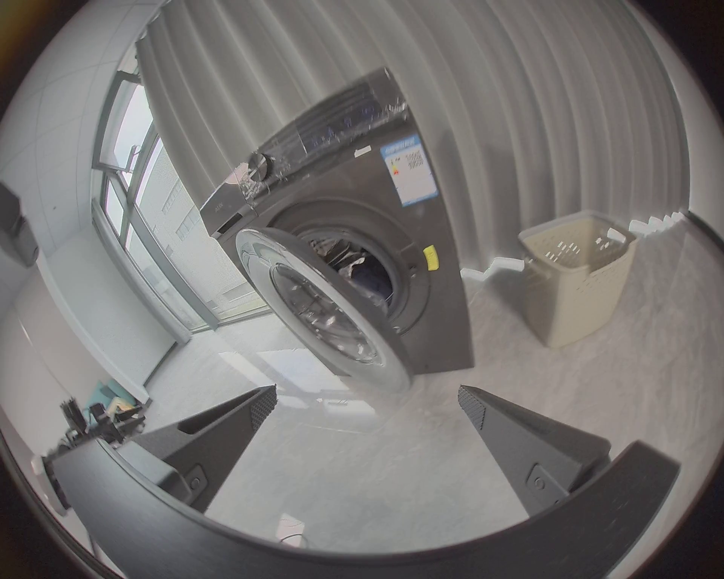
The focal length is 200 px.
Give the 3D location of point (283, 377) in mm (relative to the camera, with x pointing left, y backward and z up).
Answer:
(450, -1009, -506)

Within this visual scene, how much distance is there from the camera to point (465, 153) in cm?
66.0

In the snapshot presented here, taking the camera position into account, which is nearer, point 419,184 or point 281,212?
point 419,184

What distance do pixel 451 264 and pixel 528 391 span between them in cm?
50.2

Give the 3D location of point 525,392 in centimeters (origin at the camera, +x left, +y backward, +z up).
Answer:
(-50.8, -45.4, -32.4)

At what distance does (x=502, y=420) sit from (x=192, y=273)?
2.63 meters

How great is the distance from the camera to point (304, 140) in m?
0.29

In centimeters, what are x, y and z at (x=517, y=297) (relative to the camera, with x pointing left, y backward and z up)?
(-69.5, -73.9, -4.0)

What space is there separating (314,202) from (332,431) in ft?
2.54

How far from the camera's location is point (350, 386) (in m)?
0.79

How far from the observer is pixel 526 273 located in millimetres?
527

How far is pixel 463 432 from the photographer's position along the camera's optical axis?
1.521 feet

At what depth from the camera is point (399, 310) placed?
1.662 feet

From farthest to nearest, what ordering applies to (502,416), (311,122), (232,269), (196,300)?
(196,300)
(232,269)
(311,122)
(502,416)

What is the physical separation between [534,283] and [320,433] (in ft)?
3.06

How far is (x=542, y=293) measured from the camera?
0.46 m

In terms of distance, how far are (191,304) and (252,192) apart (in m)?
2.53

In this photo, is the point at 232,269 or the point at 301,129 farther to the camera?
the point at 232,269

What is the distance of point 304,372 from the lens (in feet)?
3.21

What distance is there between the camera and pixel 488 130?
59.2 cm

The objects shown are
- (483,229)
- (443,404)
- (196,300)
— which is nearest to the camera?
(443,404)

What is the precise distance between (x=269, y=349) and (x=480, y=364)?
131.1 centimetres

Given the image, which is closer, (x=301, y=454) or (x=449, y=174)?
(x=301, y=454)
